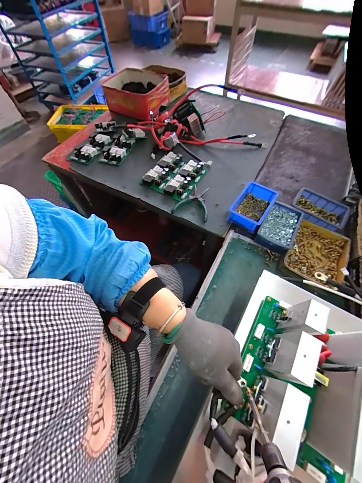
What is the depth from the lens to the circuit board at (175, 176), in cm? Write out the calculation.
Opposite edges: (150, 169), (193, 189)
Physical size across the view ≈ 17.5 cm
Size in the image = √((193 − 150)² + (189 − 169)²) = 47 px
Focal length ≈ 190 px
Distance = focal length × physical size ÷ size in the image = 190 × 17.5 ÷ 47 = 70.7 cm
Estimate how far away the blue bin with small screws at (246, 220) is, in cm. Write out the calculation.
Opposite edges: (263, 186), (239, 226)
Physical size across the view ≈ 14.7 cm
Size in the image = √((263 − 239)² + (226 − 186)²) = 47 px
Distance = focal length × physical size ÷ size in the image = 190 × 14.7 ÷ 47 = 59.4 cm
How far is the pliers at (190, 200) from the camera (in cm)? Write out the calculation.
Opposite edges: (171, 209), (207, 218)
Physical size across the view ≈ 12.2 cm
Size in the image = √((207 − 171)² + (218 − 209)²) = 37 px
Distance = focal length × physical size ÷ size in the image = 190 × 12.2 ÷ 37 = 62.6 cm
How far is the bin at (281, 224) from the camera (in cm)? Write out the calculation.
Opposite edges: (291, 206), (269, 250)
Physical size across the view ≈ 14.2 cm
Size in the image = √((291 − 269)² + (250 − 206)²) = 49 px
Distance = focal length × physical size ÷ size in the image = 190 × 14.2 ÷ 49 = 55.1 cm
